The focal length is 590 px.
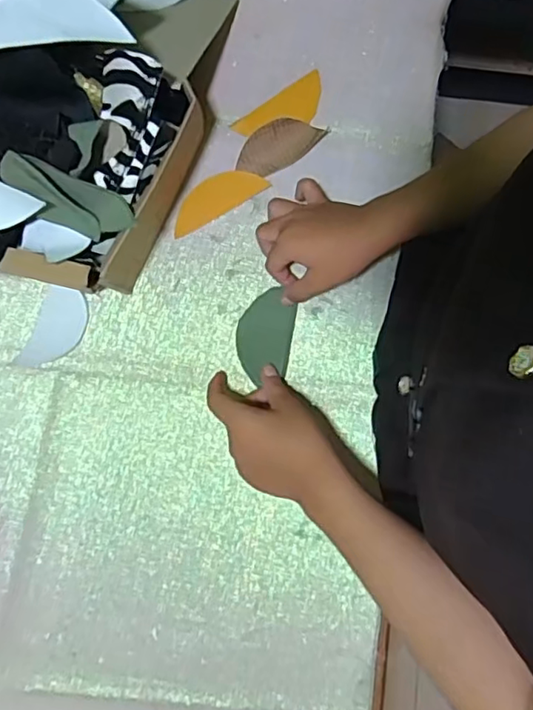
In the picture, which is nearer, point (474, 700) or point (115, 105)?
point (474, 700)

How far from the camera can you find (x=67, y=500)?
0.566 meters

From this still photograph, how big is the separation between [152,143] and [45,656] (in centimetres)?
43.9

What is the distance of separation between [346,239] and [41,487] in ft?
1.145

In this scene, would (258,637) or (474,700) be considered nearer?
(474,700)

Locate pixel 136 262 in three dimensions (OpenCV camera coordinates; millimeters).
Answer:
(-119, -90, 546)

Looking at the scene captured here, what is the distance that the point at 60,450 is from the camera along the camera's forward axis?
1.866ft

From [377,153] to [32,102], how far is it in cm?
31.9

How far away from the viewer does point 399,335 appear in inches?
17.42

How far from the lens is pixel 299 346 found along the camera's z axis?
22.18 inches

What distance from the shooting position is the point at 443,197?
44.9 cm

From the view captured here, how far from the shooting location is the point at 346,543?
44.2 centimetres

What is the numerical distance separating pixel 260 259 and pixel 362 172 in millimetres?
137

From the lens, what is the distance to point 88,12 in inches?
15.99

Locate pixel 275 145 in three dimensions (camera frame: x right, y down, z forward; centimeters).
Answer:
(0.9, -21.1, 56.0)

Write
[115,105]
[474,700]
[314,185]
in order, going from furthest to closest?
[314,185] → [115,105] → [474,700]

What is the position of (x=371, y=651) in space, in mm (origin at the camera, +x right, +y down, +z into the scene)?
(91, 243, 546)

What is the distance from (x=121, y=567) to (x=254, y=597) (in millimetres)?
118

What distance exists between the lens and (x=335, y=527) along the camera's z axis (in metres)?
0.448

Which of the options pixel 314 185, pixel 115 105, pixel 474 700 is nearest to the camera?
pixel 474 700

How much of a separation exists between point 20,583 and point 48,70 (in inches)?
16.88

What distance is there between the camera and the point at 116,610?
1.836ft
